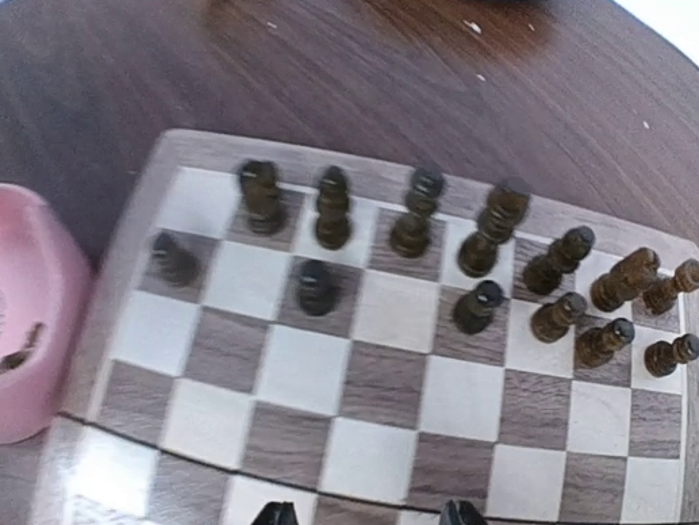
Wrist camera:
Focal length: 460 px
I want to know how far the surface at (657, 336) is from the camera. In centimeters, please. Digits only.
17.6

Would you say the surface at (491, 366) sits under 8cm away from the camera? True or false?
false

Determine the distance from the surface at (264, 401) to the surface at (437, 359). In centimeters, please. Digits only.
6.7

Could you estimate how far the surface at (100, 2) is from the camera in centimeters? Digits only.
30.3

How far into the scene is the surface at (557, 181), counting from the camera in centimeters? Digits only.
23.7

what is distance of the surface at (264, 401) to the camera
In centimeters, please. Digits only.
16.2

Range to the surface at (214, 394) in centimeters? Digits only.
16.2

